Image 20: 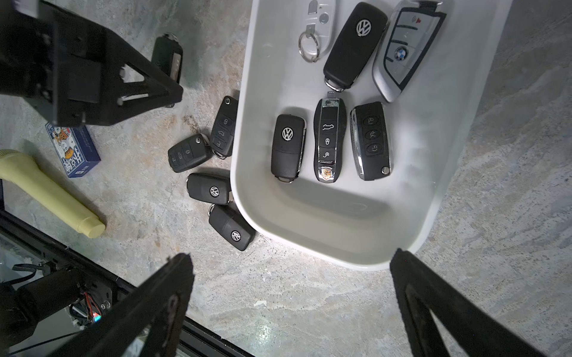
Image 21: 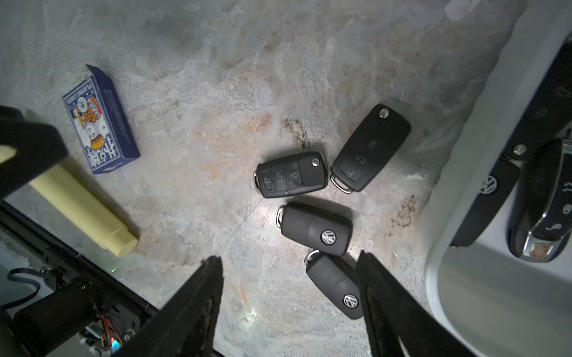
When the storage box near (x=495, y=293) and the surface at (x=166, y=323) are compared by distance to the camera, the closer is the surface at (x=166, y=323).
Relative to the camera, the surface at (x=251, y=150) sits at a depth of 20.0 centimetres.
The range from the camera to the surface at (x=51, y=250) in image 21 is 29.4 centimetres.
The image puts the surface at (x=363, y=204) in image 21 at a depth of 17.7 centimetres.
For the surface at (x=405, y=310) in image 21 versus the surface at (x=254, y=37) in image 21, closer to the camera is the surface at (x=405, y=310) in image 21.
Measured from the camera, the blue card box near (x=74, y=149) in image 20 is 31.2 centimetres away.
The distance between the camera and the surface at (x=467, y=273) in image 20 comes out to 19.2 centimetres.
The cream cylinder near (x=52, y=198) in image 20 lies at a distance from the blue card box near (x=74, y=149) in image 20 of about 9.1 centimetres.
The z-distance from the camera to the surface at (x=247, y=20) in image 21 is 19.0 centimetres.
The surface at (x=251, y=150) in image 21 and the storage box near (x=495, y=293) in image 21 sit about 23.0 centimetres from each other.
